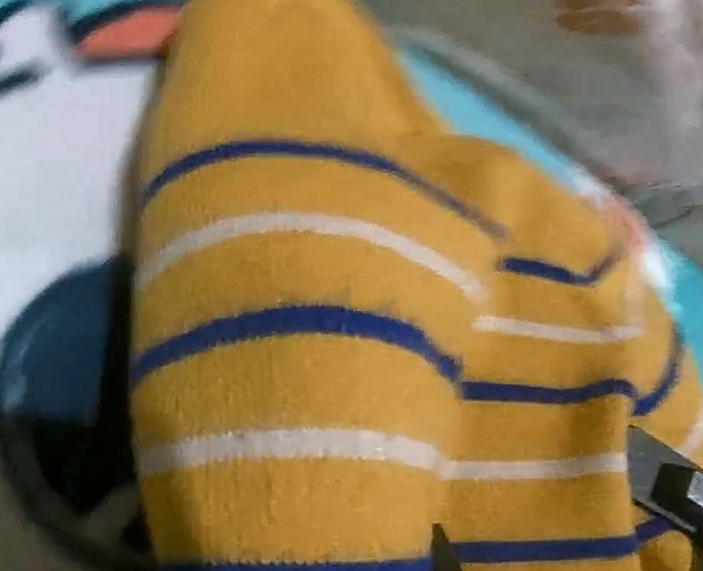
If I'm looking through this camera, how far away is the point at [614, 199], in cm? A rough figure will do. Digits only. 39
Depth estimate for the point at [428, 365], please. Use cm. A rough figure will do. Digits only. 11
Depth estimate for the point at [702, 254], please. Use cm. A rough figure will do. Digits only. 51
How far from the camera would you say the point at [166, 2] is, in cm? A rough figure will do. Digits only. 19
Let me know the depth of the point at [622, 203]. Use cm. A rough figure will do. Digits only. 41
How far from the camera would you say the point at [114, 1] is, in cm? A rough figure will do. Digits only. 18
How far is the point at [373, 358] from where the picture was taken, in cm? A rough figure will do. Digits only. 10
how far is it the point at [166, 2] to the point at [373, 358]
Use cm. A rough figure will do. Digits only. 18
